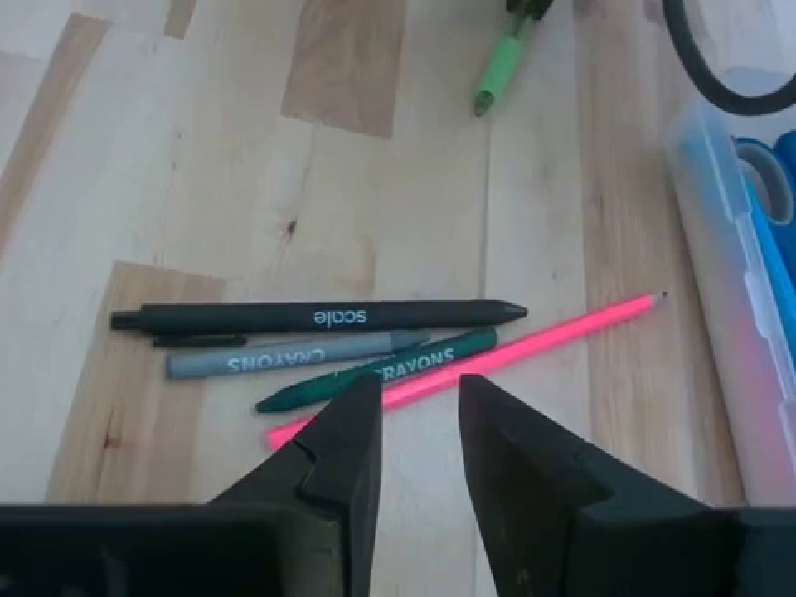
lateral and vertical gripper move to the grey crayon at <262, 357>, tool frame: left: 46 mm and down: 23 mm
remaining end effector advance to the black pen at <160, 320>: 65 mm
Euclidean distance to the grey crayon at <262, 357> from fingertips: 82 mm
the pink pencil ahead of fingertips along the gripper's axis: 90 mm
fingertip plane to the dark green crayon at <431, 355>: 76 mm
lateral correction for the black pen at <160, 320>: left: 78 mm
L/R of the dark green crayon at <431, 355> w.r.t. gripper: right
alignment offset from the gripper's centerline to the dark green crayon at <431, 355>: right: 11 mm and down: 28 mm
